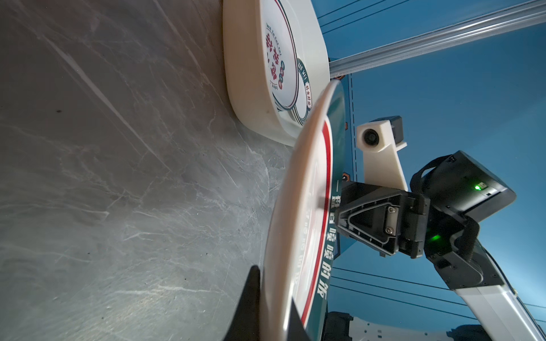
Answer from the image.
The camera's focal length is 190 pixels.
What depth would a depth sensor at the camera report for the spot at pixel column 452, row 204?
23.0 cm
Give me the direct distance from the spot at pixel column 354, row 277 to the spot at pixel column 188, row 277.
74.8 cm
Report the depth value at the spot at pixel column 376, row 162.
23.2 cm
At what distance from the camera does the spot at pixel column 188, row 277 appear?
23.5 cm
